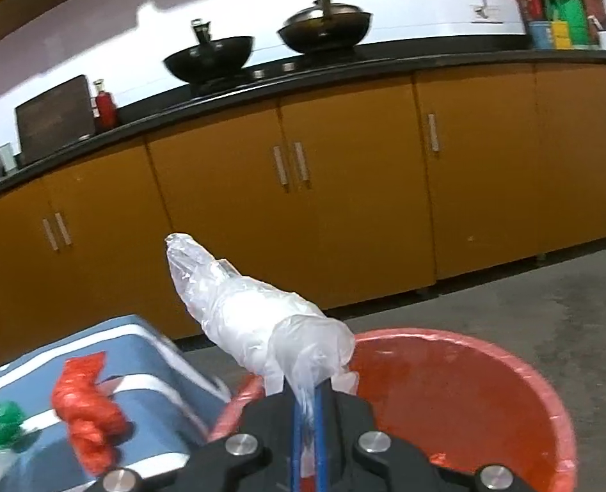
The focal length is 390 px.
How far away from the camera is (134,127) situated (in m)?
0.98

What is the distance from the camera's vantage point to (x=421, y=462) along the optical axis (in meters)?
0.07

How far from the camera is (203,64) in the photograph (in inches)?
43.49

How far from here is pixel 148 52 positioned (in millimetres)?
1390

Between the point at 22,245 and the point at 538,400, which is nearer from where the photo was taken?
the point at 538,400

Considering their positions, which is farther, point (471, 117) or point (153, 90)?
point (153, 90)

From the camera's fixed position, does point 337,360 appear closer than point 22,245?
Yes

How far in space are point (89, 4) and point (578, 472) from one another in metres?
2.24

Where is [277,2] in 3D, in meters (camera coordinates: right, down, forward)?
(-0.103, -0.977, 1.354)

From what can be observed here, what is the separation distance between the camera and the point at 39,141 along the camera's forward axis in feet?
4.62

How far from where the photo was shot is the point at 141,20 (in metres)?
1.34

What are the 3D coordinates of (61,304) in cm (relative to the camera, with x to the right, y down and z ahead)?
(-83.5, 18.9, 116.2)

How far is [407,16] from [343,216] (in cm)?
96.2

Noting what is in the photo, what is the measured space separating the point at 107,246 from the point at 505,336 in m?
1.21

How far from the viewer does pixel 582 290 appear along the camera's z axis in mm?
1067

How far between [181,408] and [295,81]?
84.8 centimetres

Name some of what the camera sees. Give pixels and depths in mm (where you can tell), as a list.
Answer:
- red bin (513, 404): 281 mm
- knotted whitish plastic bag (251, 320)

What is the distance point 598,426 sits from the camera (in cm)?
62.6
